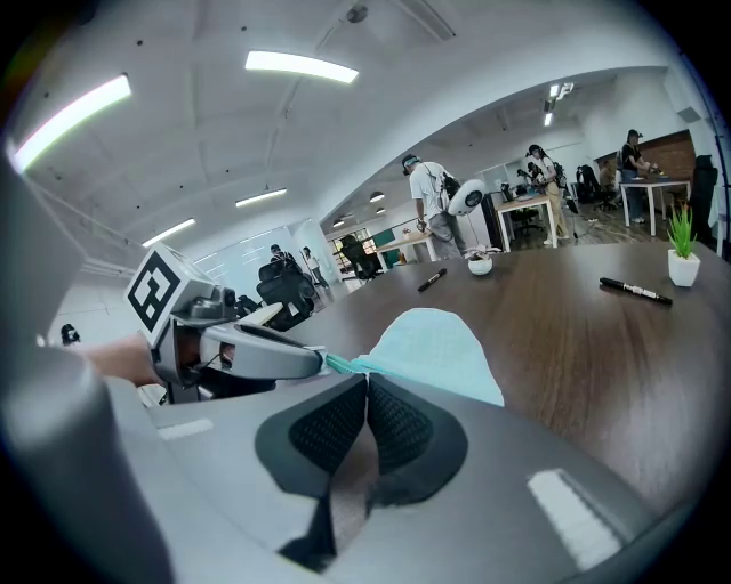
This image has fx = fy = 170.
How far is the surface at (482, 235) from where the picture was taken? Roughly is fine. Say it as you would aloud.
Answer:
Two hundred eleven centimetres.
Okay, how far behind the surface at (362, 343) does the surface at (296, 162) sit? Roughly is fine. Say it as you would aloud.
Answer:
Three hundred twenty-two centimetres.
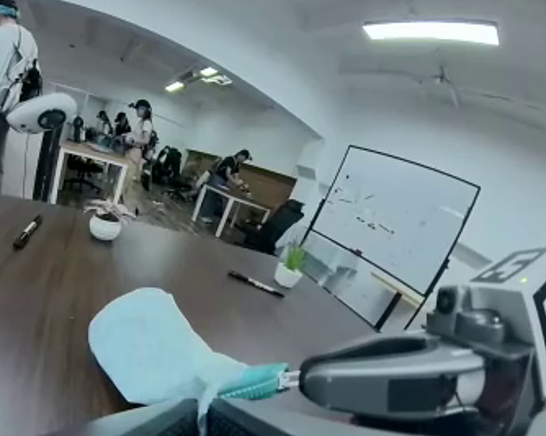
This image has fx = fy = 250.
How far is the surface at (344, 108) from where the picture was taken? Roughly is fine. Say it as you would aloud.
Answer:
Three hundred seventy-nine centimetres.
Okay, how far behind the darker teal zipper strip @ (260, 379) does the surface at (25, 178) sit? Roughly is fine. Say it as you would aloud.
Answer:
One hundred forty-three centimetres.
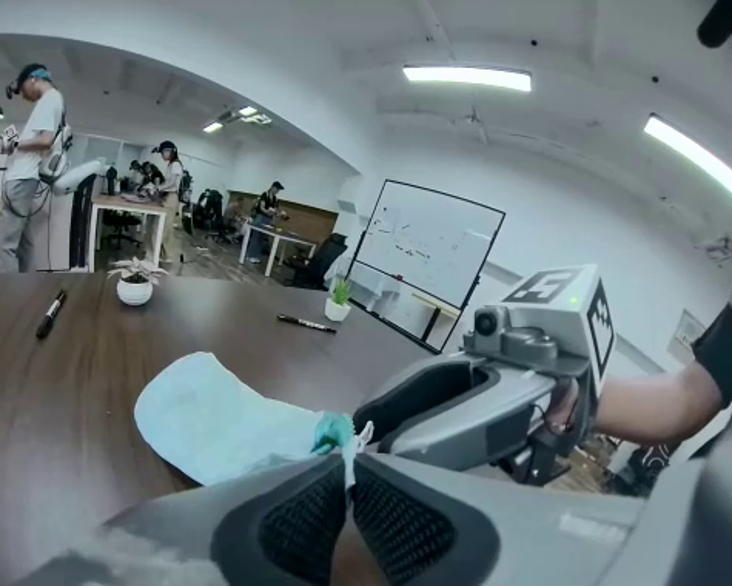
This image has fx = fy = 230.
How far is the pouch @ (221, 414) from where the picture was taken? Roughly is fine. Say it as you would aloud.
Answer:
Seventeen centimetres.
